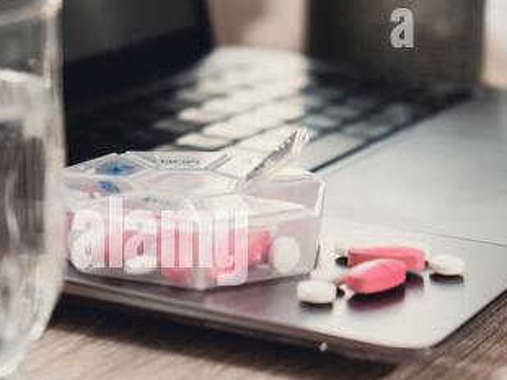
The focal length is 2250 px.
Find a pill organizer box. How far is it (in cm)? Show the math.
Position in the image: (193, 219)
Edge pixels: (69, 212), (320, 222)
Size in pixels = √((320 - 69)² + (222 - 212)²) = 251 px
True size ≈ 7.9 cm
Depth = focal length · true size / size in pixels = 2250 · 7.9 / 251 = 70.8 cm
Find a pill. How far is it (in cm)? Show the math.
Position in the image: (388, 253)
Edge pixels: (349, 253), (424, 260)
Size in pixels = √((424 - 349)² + (260 - 253)²) = 75 px
True size ≈ 2.4 cm
Depth = focal length · true size / size in pixels = 2250 · 2.4 / 75 = 72.0 cm
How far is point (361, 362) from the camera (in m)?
0.687
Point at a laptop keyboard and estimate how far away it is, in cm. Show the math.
Position in the image: (258, 114)
Edge pixels: (69, 128), (467, 95)
Size in pixels = √((467 - 69)² + (128 - 95)²) = 399 px
True size ≈ 16.8 cm
Depth = focal length · true size / size in pixels = 2250 · 16.8 / 399 = 94.7 cm
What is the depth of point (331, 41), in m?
1.093
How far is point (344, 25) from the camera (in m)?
1.086
